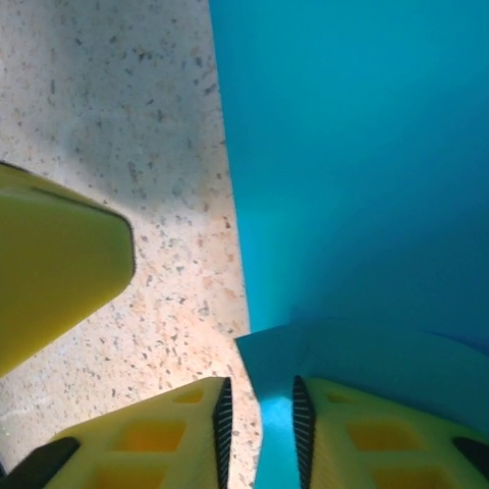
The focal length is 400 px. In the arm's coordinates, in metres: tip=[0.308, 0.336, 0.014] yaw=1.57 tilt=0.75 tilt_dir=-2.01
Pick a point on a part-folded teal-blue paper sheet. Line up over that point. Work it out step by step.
Part-folded teal-blue paper sheet: at (404, 132)
Where the gripper would land: (273, 390)
Error right in the picture ≈ 0.028 m
Error up in the picture ≈ 0.058 m
Picture right, in the arm's axes = (cos(yaw), sin(yaw)) = (cos(1.57), sin(1.57)) = (0.001, 1.000)
Picture up, in the arm's axes = (-sin(yaw), cos(yaw)) = (-1.000, 0.001)
Move = error right × picture right + error up × picture up = 0.028 × (0.001, 1.000) + 0.058 × (-1.000, 0.001) = (-0.058, 0.028) m
Target = tip + move = (0.308, 0.336) + (-0.058, 0.028) = (0.250, 0.364) m
Length of the move = √((-0.058)² + 0.028²) = 0.064 m
Lined up before the move (within 0.02 m)? 0.064 ≥ 0.02, so no
